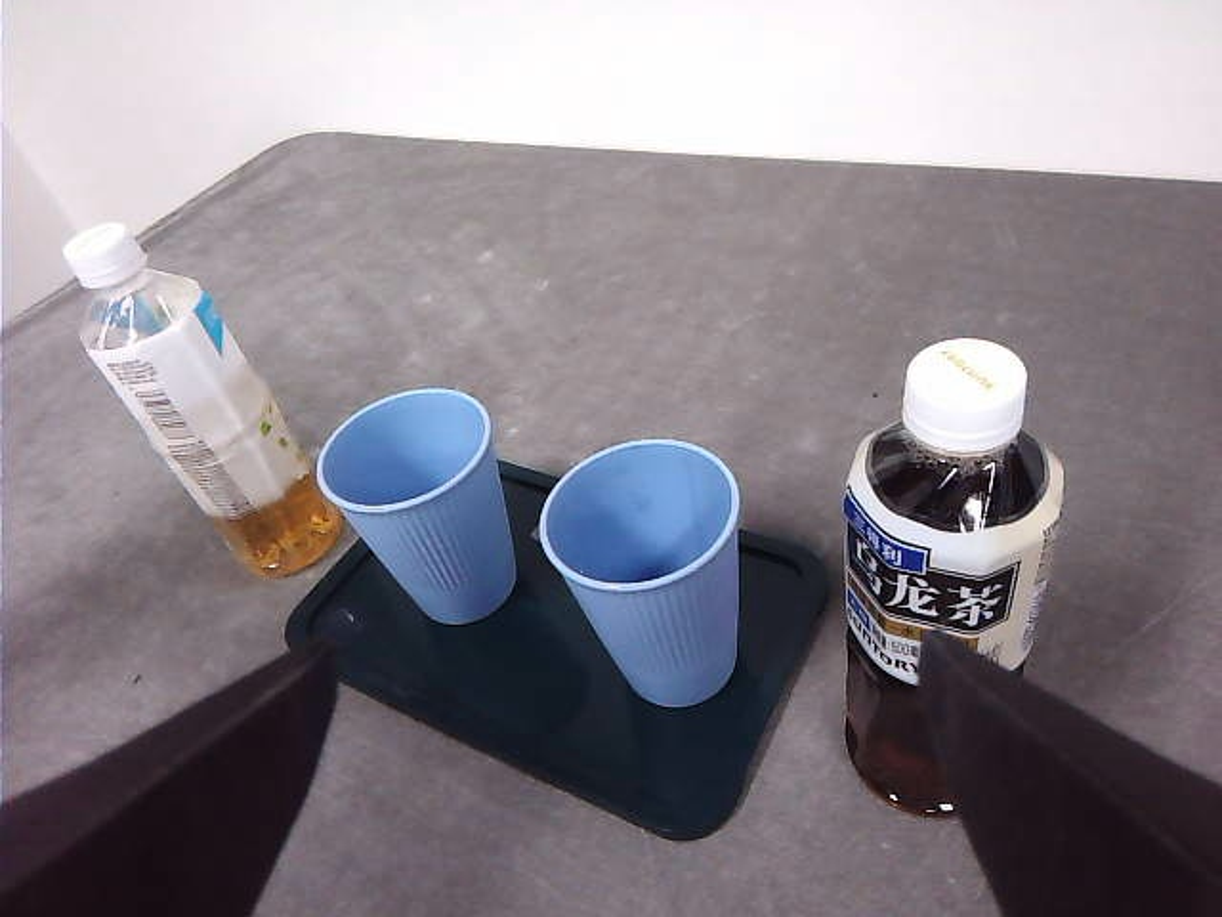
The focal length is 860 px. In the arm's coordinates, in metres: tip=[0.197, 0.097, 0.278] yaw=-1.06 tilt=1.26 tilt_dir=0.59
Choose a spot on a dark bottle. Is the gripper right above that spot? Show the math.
Dark bottle: at (949, 575)
Where the gripper would land: below the image
Offset right in the image ≈ 0.070 m
Offset up in the image ≈ 0.086 m
Image right, in the arm's axes = (cos(yaw), sin(yaw)) = (cos(-1.06), sin(-1.06)) = (0.489, -0.872)
Image up, in the arm's axes = (-sin(yaw), cos(yaw)) = (0.872, 0.489)
Move = offset right * image right + offset up * image up = 0.070 * (0.489, -0.872) + 0.086 * (0.872, 0.489) = (0.109, -0.019) m
New position = tip + move = (0.197, 0.097) + (0.109, -0.019) = (0.306, 0.078) m
Length of the move = sqrt(0.109^2 + (-0.019)^2) = 0.111 m
Lined up (within 0.02 m)? 0.111 >= 0.02, so no
